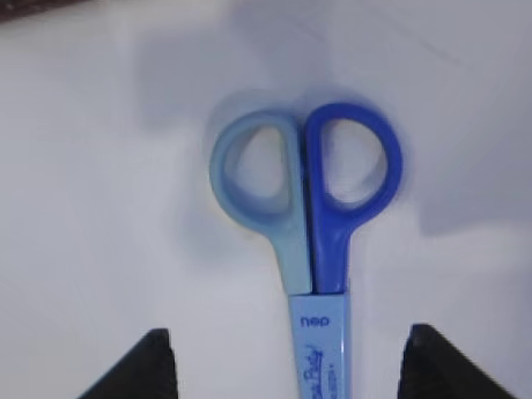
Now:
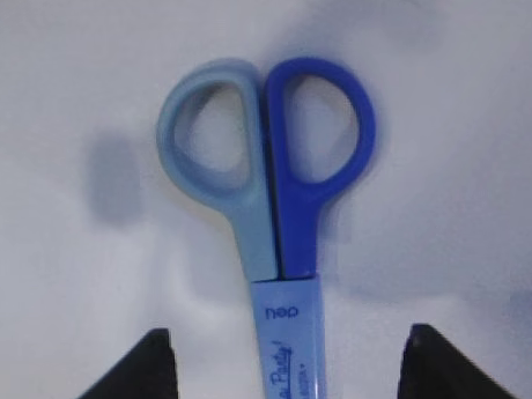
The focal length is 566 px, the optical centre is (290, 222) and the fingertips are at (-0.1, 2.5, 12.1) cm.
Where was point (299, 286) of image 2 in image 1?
[330, 300]
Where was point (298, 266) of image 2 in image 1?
[331, 282]
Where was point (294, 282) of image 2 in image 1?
[326, 296]
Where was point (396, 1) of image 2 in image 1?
[417, 43]
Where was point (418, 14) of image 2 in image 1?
[436, 54]
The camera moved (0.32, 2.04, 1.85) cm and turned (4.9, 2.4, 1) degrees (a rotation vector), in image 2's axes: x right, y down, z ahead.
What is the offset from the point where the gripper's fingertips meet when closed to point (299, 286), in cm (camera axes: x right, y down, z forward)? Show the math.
In image 1: (330, 300)
Lens distortion: small
Corrected for the turn = (330, 300) rotated by (-4.9, -2.4, -1) degrees = (308, 349)
Parallax in y = 349 - 286 = 63 px
Pixels from centre = 349 - 222 = 127 px
Depth = (focal length × move down - pixels from centre × move ahead) / parallax = (566 × 2.04 - 127 × 1.85) / 63 = (1154.64 - 234.95) / 63 = 919.69 / 63 = 14.6 cm
Right of the camera = (x - centre x) × depth / focal length = (299 - 290) × 14.6 / 566 = 0.2 cm
Down from the camera = (y - centre y) × depth / focal length = (286 - 222) × 14.6 / 566 = 1.7 cm
From the fingertips = (right, down, depth) - fingertips = (0.2, 1.7, 14.6) - (-0.1, 2.5, 12.1) = (0.3, -0.8, 2.5) cm
Between the fingers? no
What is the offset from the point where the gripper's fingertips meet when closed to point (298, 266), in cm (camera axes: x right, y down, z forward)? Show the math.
In image 1: (331, 282)
Lens distortion: small
Corrected for the turn = (331, 282) rotated by (-4.9, -2.4, -1) degrees = (309, 331)
Parallax in y = 331 - 266 = 65 px
Pixels from centre = 331 - 222 = 109 px
Depth = (focal length × move down - pixels from centre × move ahead) / parallax = (566 × 2.04 - 109 × 1.85) / 65 = (1154.64 - 201.65) / 65 = 952.99 / 65 = 14.7 cm
Right of the camera = (x - centre x) × depth / focal length = (298 - 290) × 14.7 / 566 = 0.2 cm
Down from the camera = (y - centre y) × depth / focal length = (266 - 222) × 14.7 / 566 = 1.1 cm
From the fingertips = (right, down, depth) - fingertips = (0.2, 1.1, 14.7) - (-0.1, 2.5, 12.1) = (0.3, -1.4, 2.6) cm
Between the fingers? no
